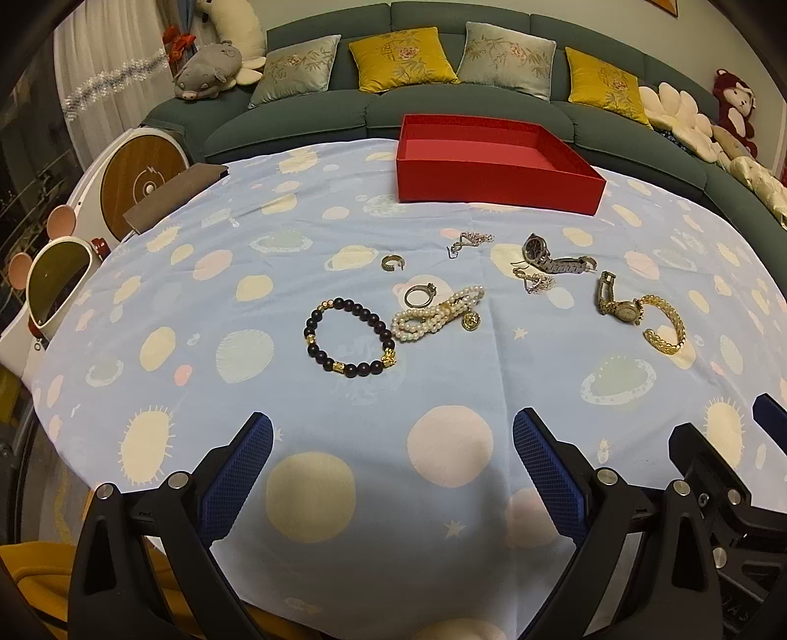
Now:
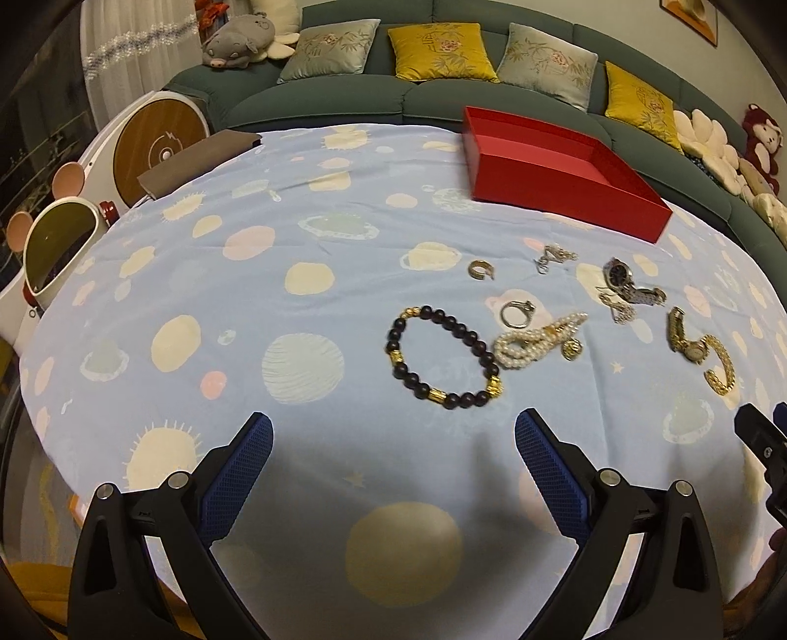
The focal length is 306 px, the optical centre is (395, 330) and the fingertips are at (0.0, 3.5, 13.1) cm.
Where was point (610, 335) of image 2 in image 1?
[519, 305]
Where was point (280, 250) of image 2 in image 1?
[235, 268]
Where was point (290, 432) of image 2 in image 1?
[231, 403]
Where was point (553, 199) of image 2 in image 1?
[478, 189]
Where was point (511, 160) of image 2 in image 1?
[431, 161]
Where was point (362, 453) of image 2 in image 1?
[281, 414]
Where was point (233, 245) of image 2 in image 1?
[201, 268]
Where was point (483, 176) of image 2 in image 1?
[404, 180]
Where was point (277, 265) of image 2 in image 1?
[232, 280]
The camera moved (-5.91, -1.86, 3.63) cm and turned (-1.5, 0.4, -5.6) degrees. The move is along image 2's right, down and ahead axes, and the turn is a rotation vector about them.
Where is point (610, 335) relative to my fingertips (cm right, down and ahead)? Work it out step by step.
Same point in image 1: (519, 305)
Lens distortion: too large to triangulate
Depth by eye ≈ 17.7 cm
Right of the camera ≈ 15.3 cm
Down from the camera ≈ 0.4 cm
From the fingertips = (right, down, depth) - fingertips = (15.3, 0.4, 17.7) - (0.0, 3.5, 13.1) = (15.3, -3.1, 4.6) cm
Between the fingers? no
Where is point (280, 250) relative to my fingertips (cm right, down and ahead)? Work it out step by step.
Same point in image 1: (235, 268)
Lens distortion: too large to triangulate
Depth by eye ≈ 22.5 cm
Right of the camera ≈ -9.1 cm
Down from the camera ≈ -6.4 cm
From the fingertips = (right, down, depth) - fingertips = (-9.1, -6.4, 22.5) - (0.0, 3.5, 13.1) = (-9.1, -9.9, 9.4) cm
Between the fingers? no
